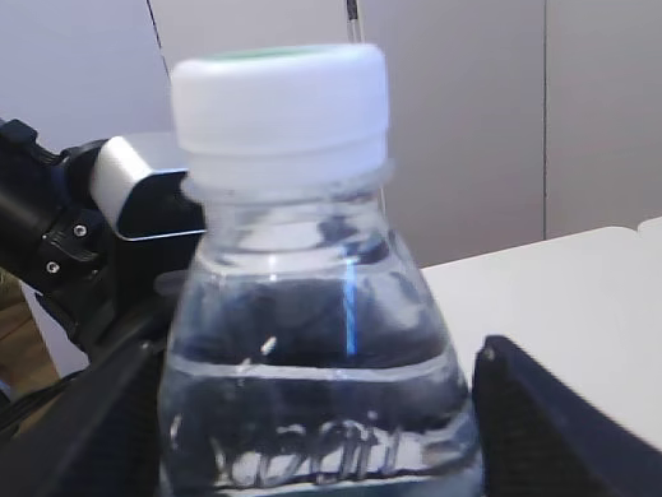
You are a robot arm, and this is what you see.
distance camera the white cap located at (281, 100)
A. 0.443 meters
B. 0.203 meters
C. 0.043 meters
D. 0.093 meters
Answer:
D
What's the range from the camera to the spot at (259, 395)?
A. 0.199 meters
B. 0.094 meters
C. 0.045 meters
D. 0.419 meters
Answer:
B
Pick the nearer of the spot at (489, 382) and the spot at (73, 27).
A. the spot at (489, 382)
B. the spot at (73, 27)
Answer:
A
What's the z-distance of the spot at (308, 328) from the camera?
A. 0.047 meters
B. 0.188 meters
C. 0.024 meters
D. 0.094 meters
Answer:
D
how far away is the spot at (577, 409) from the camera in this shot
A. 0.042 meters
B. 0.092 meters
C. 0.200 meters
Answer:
B
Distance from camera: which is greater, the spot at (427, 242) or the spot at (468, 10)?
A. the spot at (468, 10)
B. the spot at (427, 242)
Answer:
B
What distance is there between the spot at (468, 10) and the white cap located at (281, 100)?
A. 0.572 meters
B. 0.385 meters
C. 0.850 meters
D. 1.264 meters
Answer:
D
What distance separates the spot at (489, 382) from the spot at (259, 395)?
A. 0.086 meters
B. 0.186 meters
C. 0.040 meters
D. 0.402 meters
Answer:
C
